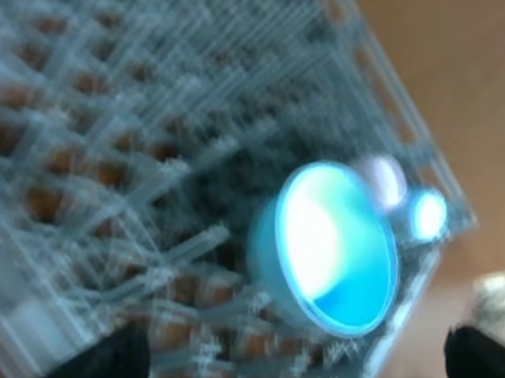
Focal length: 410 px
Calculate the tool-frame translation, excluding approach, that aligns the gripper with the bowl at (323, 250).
Right by 18 mm, down by 110 mm.
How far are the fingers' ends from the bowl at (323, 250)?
237 mm.
